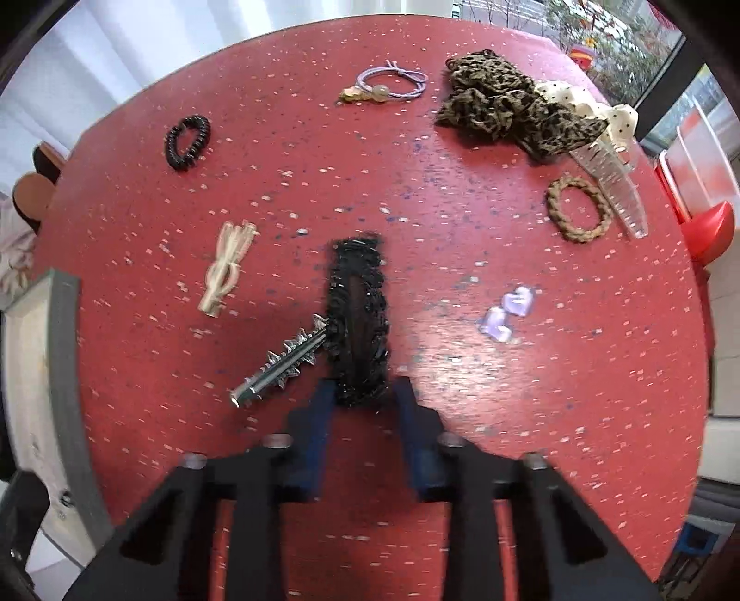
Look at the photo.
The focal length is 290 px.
Before I do anything, I need to know how wide the long black beaded hair clip at (359,315) is. [cm] Return JSON.
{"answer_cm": 2.4}

Is it the purple elastic or the silver spiked clip at (282,365) that's closer to the camera? Return JSON.
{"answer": "silver spiked clip"}

How much distance separates the camera from the leopard scrunchie? [cm] Return JSON.
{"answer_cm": 10.8}

Length of the long black beaded hair clip at (359,315) (longest side)? [cm] Return JSON.
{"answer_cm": 7.0}

What's the distance from my viewpoint to the long black beaded hair clip at (359,315)? [cm] Return JSON.
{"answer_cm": 11.2}

Could you estimate how far the beige knot clip at (227,268) is from the camera? [cm] Return JSON.
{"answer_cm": 12.3}

